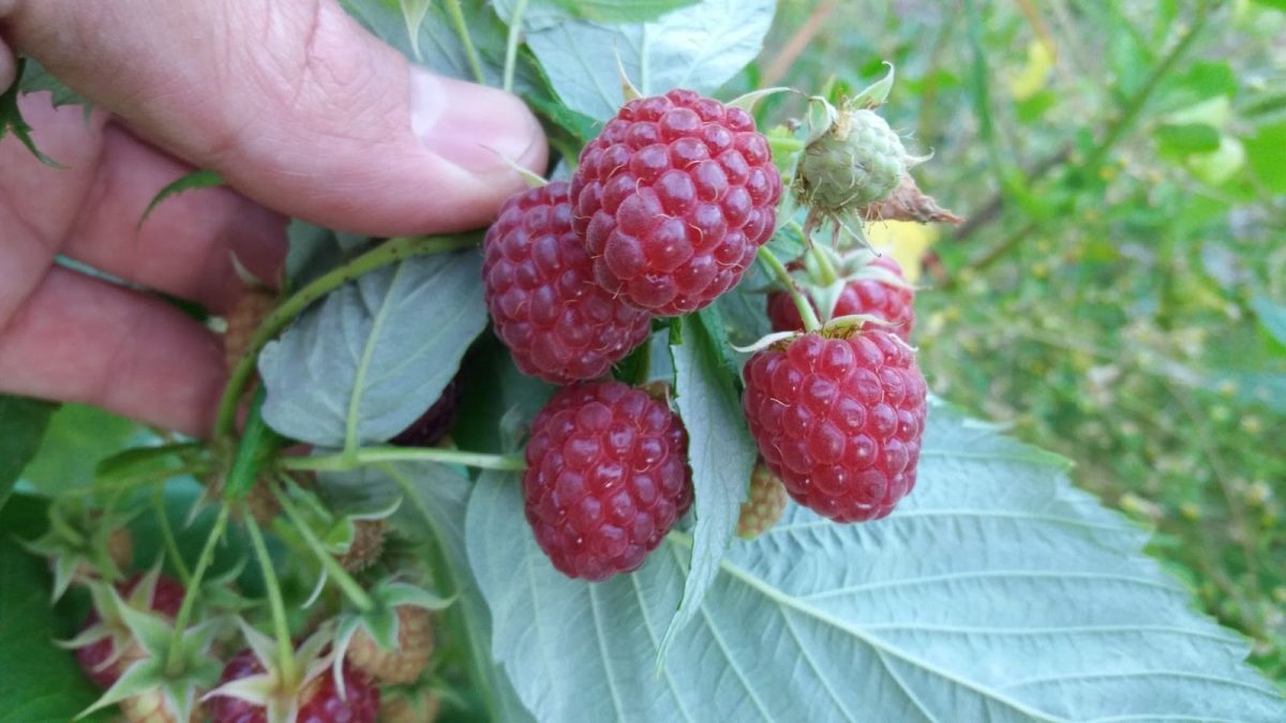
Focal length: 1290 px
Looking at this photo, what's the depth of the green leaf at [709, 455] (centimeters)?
About 14.0 centimeters.

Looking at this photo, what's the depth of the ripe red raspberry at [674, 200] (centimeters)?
About 13.0 centimeters.

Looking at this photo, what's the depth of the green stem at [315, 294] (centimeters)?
About 16.2 centimeters.

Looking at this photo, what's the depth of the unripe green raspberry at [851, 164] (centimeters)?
About 12.7 centimeters.

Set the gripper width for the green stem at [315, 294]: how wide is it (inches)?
About 0.1 inches.

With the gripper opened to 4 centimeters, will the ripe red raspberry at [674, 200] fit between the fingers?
Yep.

